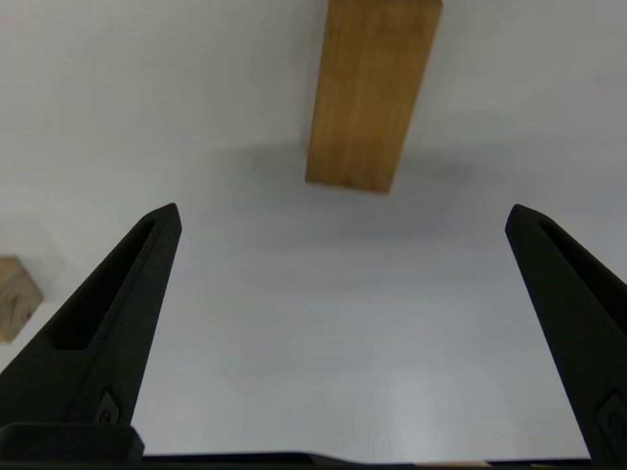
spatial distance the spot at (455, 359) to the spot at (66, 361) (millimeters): 239
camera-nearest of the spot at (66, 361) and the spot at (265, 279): spot at (66, 361)
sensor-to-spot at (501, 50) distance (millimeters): 161
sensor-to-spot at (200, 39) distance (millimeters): 159
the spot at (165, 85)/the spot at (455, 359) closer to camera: spot at (165, 85)
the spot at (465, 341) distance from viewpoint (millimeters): 255
